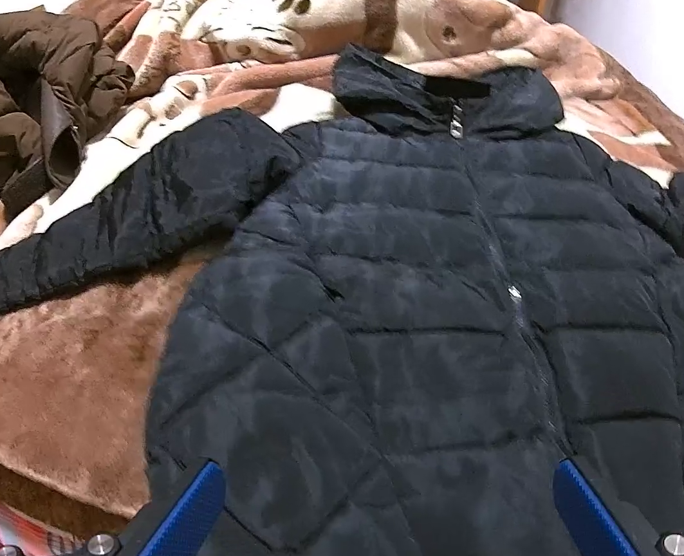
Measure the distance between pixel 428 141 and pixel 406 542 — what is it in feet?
1.357

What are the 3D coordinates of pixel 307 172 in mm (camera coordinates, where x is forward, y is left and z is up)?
(391, 36, 107)

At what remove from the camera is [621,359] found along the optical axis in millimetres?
228

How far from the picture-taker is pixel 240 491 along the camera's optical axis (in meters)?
0.169

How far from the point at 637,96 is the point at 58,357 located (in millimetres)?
1105

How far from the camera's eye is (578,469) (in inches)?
3.25

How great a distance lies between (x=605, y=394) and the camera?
0.689 feet

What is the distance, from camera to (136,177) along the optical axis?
1.273 feet

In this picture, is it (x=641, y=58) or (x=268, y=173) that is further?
(x=641, y=58)

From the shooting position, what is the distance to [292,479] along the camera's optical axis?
0.180 meters

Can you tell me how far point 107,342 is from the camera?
11.07 inches

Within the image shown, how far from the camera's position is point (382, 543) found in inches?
6.41

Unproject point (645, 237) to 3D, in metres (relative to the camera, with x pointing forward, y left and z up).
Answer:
(0.335, -0.319, 0.058)

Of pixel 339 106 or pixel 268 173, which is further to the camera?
pixel 339 106

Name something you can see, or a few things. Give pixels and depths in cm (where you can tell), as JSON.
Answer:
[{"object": "black quilted puffer jacket", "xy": [459, 301], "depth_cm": 28.0}, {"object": "crumpled brown padded coat", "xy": [15, 95]}]

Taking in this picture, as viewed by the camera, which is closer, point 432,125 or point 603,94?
point 432,125

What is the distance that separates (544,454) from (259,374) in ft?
0.562

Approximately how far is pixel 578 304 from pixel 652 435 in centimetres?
11.8
